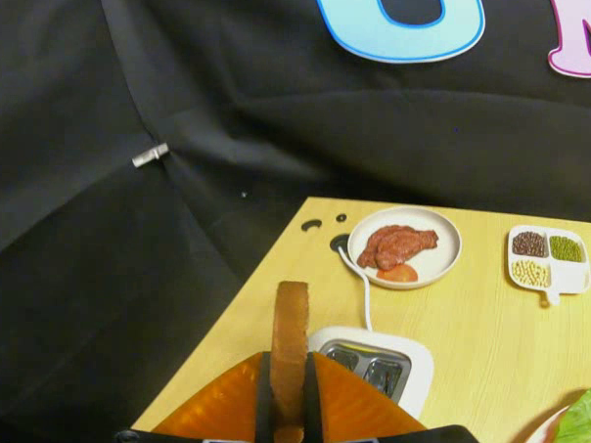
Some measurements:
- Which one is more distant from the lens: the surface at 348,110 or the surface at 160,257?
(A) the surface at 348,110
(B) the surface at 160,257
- (B)
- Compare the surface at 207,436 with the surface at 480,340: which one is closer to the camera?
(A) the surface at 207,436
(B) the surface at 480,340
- (A)
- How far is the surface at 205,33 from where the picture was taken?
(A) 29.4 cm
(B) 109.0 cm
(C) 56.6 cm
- (C)
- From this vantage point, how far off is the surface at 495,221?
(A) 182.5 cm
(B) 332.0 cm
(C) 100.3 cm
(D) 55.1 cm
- (D)
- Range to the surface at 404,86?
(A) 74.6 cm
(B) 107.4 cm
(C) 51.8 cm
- (C)
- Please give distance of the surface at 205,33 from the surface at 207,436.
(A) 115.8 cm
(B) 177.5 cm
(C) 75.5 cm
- (C)
